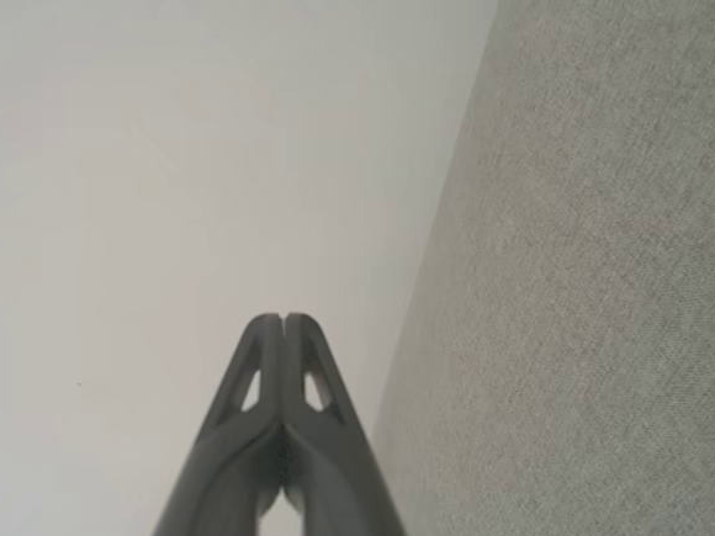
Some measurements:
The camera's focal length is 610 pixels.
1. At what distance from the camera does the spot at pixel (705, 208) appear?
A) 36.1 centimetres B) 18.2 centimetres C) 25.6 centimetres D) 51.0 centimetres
B) 18.2 centimetres
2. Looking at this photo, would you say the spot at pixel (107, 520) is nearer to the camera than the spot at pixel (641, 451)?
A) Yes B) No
B) No
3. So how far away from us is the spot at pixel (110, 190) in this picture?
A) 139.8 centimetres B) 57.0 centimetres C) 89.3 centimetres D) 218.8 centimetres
B) 57.0 centimetres
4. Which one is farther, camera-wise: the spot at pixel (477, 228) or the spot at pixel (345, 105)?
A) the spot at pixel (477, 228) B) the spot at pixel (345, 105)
B) the spot at pixel (345, 105)
